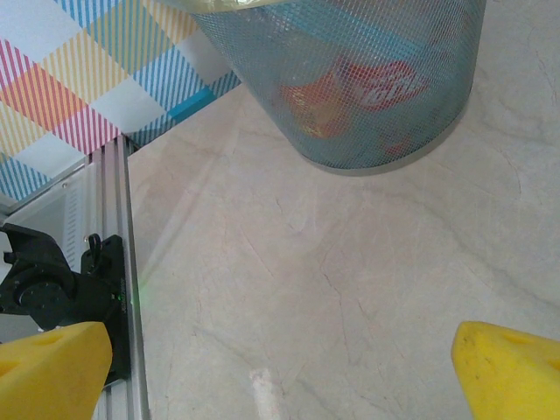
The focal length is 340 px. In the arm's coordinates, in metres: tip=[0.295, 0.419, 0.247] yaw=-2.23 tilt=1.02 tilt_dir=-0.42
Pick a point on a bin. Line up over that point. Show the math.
Bin: at (364, 80)
Where the gripper would land: (385, 382)
Offset right in the image ≈ 0.032 m, after correcting for the viewing angle (in raw pixels, the point is left of the landing spot)
Offset up in the image ≈ 0.191 m
Image right, in the arm's axes = (cos(yaw), sin(yaw)) = (cos(-2.23), sin(-2.23)) = (-0.612, -0.790)
Image up, in the arm's axes = (-sin(yaw), cos(yaw)) = (0.790, -0.612)
Move = offset right × image right + offset up × image up = 0.032 × (-0.612, -0.790) + 0.191 × (0.790, -0.612) = (0.131, -0.142) m
Goal = tip + move = (0.295, 0.419) + (0.131, -0.142) = (0.426, 0.277) m
Length of the move = √(0.131² + (-0.142)²) = 0.193 m
Lined up to begin with (within 0.02 m)? 0.193 ≥ 0.02, so no
